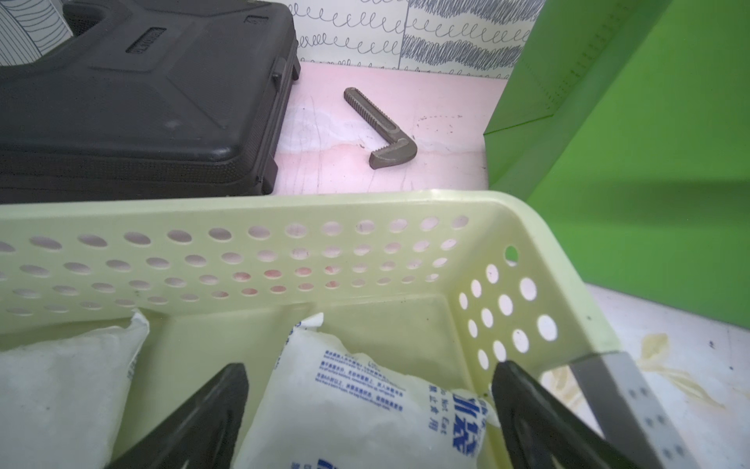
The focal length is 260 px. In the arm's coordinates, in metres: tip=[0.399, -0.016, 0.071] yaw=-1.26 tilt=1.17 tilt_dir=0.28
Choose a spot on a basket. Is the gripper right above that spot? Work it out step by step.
Basket: at (284, 211)
Going straight down, the gripper lands at: (367, 388)
Error right in the image ~ -0.036 m
Error up in the image ~ 0.051 m
Image right, in the arm's axes = (cos(yaw), sin(yaw)) = (cos(-1.26), sin(-1.26)) = (0.306, -0.952)
Image up, in the arm's axes = (-sin(yaw), cos(yaw)) = (0.952, 0.306)
Move = error right * image right + error up * image up = -0.036 * (0.306, -0.952) + 0.051 * (0.952, 0.306) = (0.038, 0.050) m
New position = tip + move = (0.399, -0.016) + (0.038, 0.050) = (0.437, 0.034) m
Distance to move = sqrt(0.038**2 + 0.050**2) = 0.063 m
Lined up (within 0.02 m)? 0.063 >= 0.02, so no
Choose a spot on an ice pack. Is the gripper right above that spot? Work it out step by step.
Ice pack: at (356, 406)
Going straight down, the gripper lands at: (367, 388)
Error right in the image ~ -0.005 m
Error up in the image ~ -0.005 m
Image right, in the arm's axes = (cos(yaw), sin(yaw)) = (cos(-1.26), sin(-1.26)) = (0.306, -0.952)
Image up, in the arm's axes = (-sin(yaw), cos(yaw)) = (0.952, 0.306)
Move = error right * image right + error up * image up = -0.005 * (0.306, -0.952) + (-0.005) * (0.952, 0.306) = (-0.006, 0.003) m
New position = tip + move = (0.399, -0.016) + (-0.006, 0.003) = (0.393, -0.013) m
Distance to move = sqrt((-0.006)**2 + 0.003**2) = 0.007 m
Lined up (within 0.02 m)? 0.007 < 0.02, so yes
